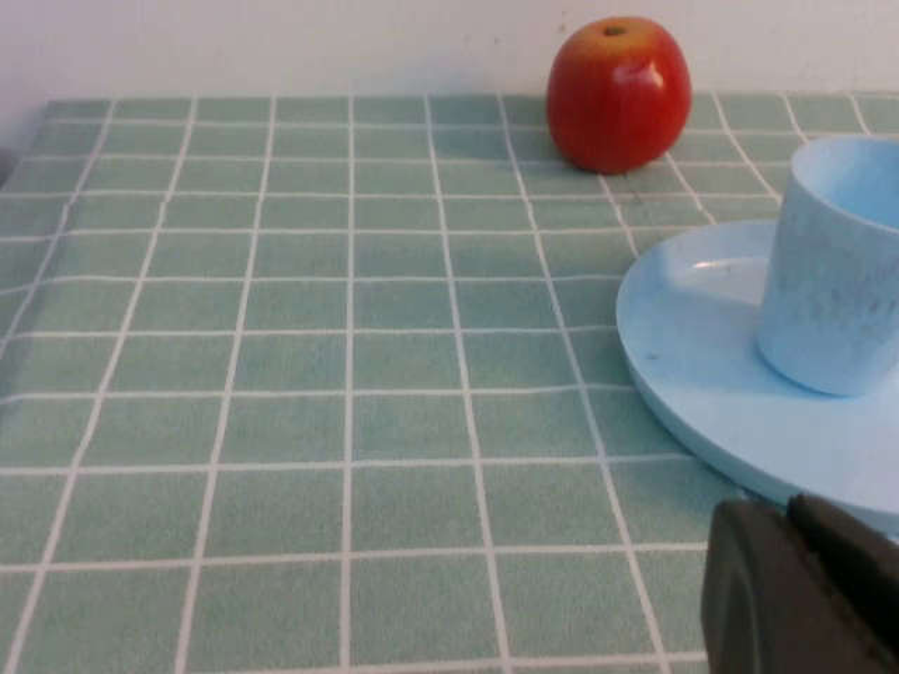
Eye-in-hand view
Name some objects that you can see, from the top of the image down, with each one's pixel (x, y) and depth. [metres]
1. red apple: [618, 97]; 0.474 m
2. light blue plate: [687, 309]; 0.403 m
3. light blue cup: [829, 323]; 0.336 m

